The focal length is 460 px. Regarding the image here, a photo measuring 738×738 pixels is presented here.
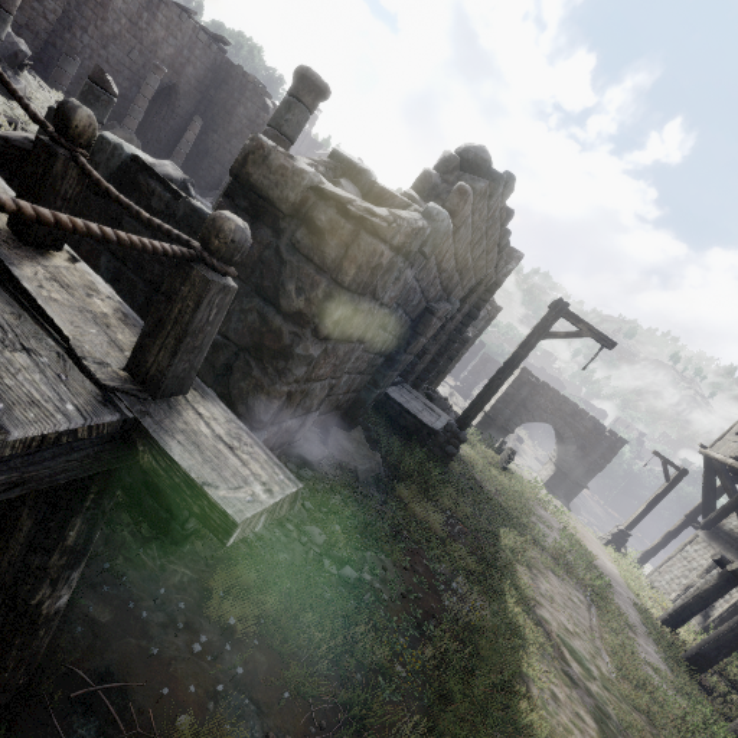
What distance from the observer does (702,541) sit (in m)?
20.3

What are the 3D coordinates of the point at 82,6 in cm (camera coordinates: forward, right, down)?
(1795, -1167, -1476)

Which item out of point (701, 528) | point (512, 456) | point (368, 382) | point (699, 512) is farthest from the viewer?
point (699, 512)

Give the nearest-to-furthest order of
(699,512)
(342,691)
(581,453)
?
(342,691)
(699,512)
(581,453)

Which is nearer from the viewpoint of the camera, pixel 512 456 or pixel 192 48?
pixel 512 456

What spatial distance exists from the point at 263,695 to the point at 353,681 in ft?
2.64

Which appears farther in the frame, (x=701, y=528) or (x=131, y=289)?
(x=701, y=528)

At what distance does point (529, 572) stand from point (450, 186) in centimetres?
700

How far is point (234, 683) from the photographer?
3.15 metres

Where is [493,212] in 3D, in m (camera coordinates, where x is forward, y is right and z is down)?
(8.10, 2.10, -2.67)

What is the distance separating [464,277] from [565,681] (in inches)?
284

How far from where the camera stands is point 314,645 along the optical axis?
378 centimetres

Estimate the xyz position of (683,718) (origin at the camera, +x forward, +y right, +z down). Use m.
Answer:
(7.53, 4.83, 5.41)

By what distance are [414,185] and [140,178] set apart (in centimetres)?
346

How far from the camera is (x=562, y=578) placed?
32.5 ft

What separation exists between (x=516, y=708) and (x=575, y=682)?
1876 mm

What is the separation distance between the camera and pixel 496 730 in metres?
4.40

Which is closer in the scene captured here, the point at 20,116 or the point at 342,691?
the point at 342,691

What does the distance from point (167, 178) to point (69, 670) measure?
3.97 metres

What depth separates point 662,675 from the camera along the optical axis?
8787 mm

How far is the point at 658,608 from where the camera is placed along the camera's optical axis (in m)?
15.3

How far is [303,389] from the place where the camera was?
13.0 ft

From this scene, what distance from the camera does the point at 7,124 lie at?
793 cm
